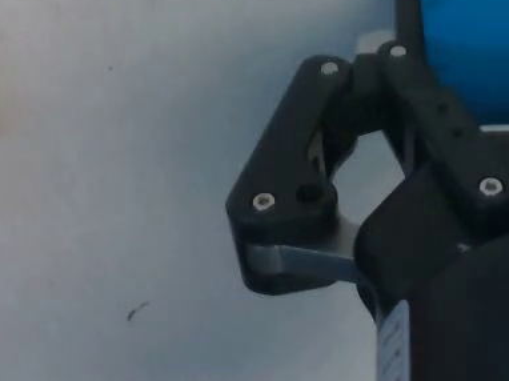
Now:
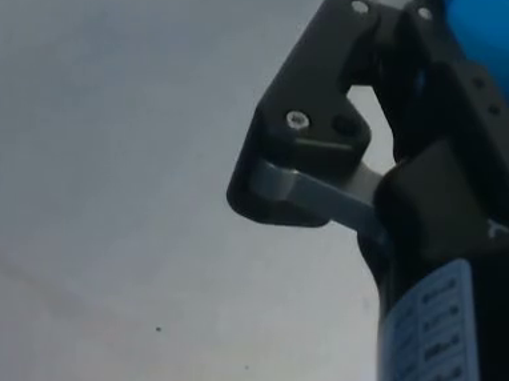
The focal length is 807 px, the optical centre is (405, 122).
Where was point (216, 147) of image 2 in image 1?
out of view
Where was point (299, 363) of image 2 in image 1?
out of view
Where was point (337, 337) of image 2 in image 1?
out of view
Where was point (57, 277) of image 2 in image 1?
out of view
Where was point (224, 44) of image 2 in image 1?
out of view
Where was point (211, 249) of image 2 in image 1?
out of view
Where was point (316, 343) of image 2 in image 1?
out of view
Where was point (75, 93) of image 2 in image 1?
out of view
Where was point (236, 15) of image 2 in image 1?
out of view
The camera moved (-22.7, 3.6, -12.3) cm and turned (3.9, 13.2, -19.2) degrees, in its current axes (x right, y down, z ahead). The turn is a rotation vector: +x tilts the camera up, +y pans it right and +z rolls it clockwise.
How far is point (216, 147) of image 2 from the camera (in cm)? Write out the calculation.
Match in image 1: out of view, so can't triangulate
Estimated depth ≈ 42.9 cm
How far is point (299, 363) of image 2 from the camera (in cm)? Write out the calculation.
Match in image 1: out of view, so can't triangulate
Estimated depth ≈ 53.8 cm
